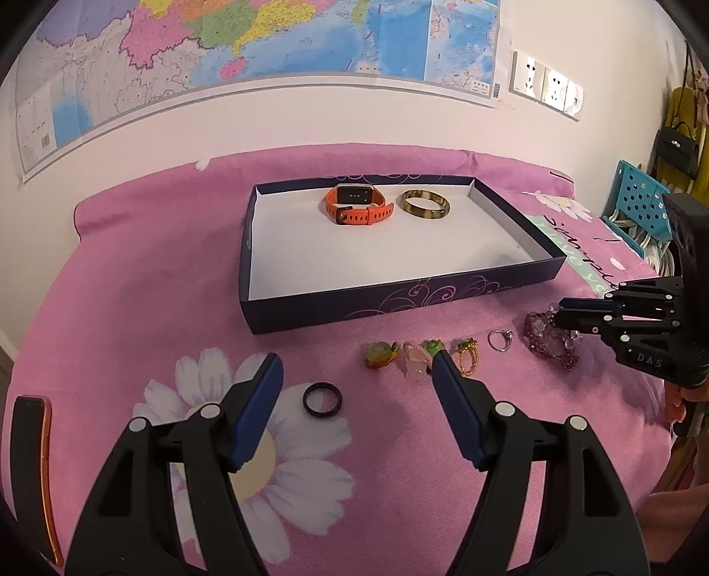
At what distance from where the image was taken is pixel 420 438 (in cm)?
13.1

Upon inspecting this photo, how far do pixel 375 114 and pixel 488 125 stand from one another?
21.9 cm

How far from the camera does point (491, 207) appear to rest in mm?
322

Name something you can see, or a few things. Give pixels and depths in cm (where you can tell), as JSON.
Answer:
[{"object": "black ring", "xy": [321, 398]}, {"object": "orange watch", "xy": [356, 205]}, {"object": "silver ring", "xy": [499, 340]}, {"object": "dark blue box", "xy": [399, 301], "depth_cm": 18.8}, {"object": "blue crate", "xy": [638, 204]}, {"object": "mottled bangle", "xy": [425, 204]}]

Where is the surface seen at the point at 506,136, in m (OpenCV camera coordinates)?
(0.288, -0.288, 0.410)

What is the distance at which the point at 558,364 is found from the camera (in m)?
0.164

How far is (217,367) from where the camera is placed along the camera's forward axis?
0.153 m

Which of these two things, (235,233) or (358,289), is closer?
(358,289)

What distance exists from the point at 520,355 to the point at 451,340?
0.058 meters

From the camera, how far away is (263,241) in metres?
0.247

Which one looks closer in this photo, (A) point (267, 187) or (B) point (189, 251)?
(B) point (189, 251)

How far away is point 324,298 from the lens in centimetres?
16.7

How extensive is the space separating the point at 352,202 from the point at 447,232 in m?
0.114

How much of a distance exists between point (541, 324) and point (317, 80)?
393mm

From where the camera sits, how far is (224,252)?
0.239 meters

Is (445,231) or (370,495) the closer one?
(370,495)

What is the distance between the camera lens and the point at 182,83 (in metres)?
0.237

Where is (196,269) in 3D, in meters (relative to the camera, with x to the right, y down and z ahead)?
(-0.147, -0.015, 0.219)
